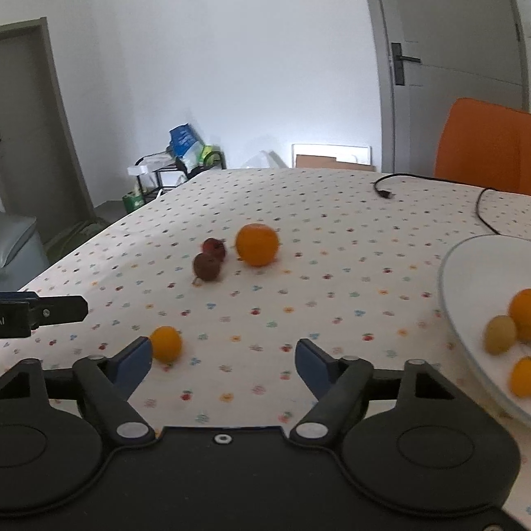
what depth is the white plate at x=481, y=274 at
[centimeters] It's roughly 18 cm from the lens.
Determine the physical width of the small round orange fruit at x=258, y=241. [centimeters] Maybe 4 cm.
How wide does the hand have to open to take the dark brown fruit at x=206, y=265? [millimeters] Around 26 mm across.
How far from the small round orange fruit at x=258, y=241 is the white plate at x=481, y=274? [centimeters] The distance is about 20 cm.
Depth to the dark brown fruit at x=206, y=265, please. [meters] Roughly 0.27 m.
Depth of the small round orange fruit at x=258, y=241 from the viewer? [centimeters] Roughly 27 cm from the viewpoint.
